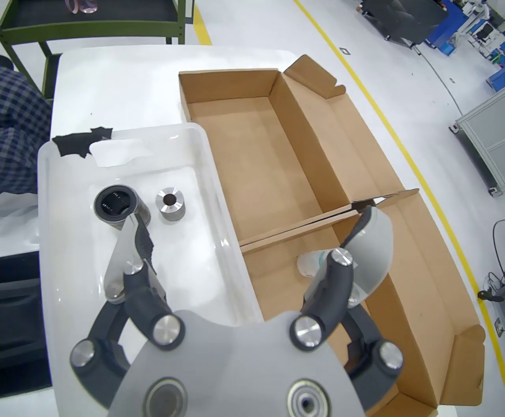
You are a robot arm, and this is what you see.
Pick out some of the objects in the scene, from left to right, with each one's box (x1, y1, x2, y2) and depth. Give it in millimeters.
- white plastic tray: [38, 123, 262, 417], 295 mm
- metal cylinder with hole: [94, 185, 151, 229], 257 mm
- metal cylinder with hole: [155, 187, 186, 222], 276 mm
- brown cardboard box: [180, 56, 485, 417], 405 mm

